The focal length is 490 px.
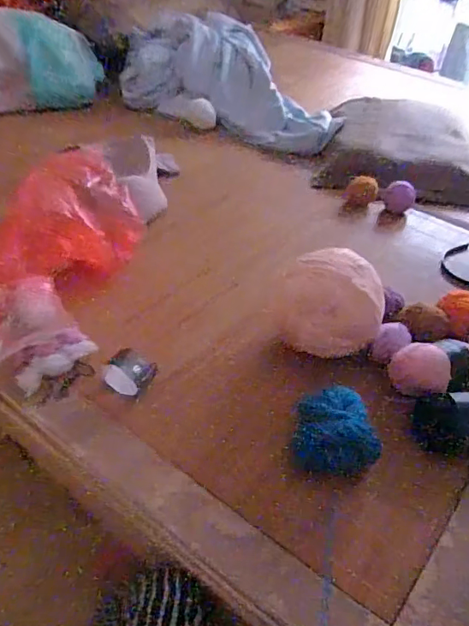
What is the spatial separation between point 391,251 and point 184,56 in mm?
856

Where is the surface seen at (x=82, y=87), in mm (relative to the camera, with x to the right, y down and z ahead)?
(-420, -614, 1486)

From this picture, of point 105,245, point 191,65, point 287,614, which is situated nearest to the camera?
point 287,614

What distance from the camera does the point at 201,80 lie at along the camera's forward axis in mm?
1414

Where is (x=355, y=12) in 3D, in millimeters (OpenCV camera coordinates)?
(513, -1234, 2218)

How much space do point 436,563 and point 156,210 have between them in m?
0.81

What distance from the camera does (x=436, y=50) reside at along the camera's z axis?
8.119 feet

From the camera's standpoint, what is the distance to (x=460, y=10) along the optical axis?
2352 millimetres

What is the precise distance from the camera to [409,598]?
46.8 cm

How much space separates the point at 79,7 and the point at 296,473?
1.68 meters

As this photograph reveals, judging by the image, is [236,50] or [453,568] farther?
[236,50]

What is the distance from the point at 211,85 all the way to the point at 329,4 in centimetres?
115.3

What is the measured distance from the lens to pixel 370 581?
0.47 m

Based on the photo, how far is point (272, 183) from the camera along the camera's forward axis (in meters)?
1.18

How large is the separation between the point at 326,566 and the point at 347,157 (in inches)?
37.34

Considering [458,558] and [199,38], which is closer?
[458,558]

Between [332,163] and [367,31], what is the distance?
139.7cm

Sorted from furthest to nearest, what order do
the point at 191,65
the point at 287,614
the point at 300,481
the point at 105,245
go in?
the point at 191,65, the point at 105,245, the point at 300,481, the point at 287,614

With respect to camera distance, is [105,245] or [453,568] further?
[105,245]

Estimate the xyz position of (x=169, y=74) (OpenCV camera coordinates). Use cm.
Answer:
(-17.3, -62.8, 143.0)

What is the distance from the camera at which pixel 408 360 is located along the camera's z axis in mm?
646

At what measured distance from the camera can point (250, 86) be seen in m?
1.38

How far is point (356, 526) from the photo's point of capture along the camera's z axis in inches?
20.12
